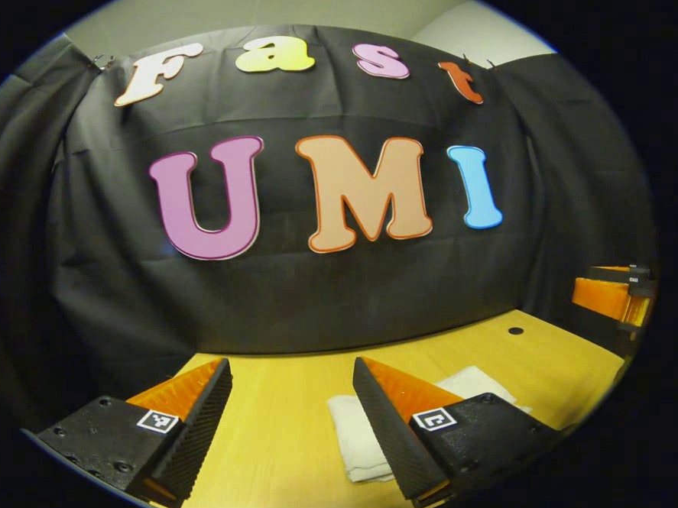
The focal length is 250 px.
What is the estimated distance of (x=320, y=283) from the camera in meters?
0.574

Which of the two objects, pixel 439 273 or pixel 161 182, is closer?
pixel 161 182

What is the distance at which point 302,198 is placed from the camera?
53.1cm

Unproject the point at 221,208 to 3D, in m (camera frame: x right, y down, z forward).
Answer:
(-0.259, -0.117, 0.492)

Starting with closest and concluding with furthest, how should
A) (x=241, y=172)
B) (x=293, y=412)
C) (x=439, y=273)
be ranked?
(x=293, y=412)
(x=241, y=172)
(x=439, y=273)

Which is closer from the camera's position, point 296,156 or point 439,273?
point 296,156

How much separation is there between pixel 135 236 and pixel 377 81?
32.82 inches

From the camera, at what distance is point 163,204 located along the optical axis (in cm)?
44.9

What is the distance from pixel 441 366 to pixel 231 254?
1.891ft

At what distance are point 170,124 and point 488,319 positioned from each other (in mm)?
1118

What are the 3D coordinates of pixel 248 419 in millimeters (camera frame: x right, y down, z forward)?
(-150, 350, 333)

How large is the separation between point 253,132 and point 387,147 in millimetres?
330

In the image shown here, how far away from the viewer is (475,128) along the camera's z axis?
0.675 m

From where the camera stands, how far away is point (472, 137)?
665 millimetres

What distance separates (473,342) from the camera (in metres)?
0.563

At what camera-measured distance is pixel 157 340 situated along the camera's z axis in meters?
0.497

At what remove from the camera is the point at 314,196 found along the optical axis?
0.536 meters
